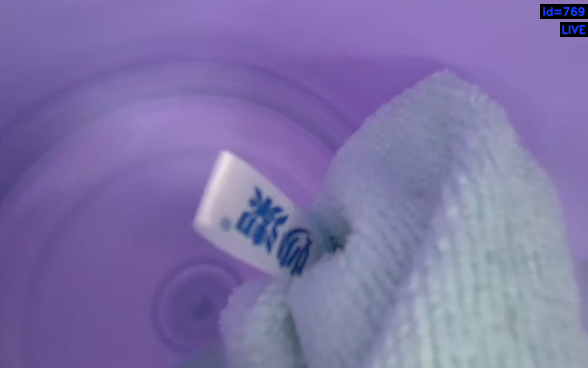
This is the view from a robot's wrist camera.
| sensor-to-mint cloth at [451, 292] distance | 6.1 centimeters |
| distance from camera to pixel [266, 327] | 8.0 centimeters |
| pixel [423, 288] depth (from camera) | 6.3 centimeters |
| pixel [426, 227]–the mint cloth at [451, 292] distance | 1.0 centimeters |
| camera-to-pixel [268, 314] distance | 8.1 centimeters |
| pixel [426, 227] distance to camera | 6.7 centimeters |
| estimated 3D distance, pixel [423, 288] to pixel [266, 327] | 3.1 centimeters |
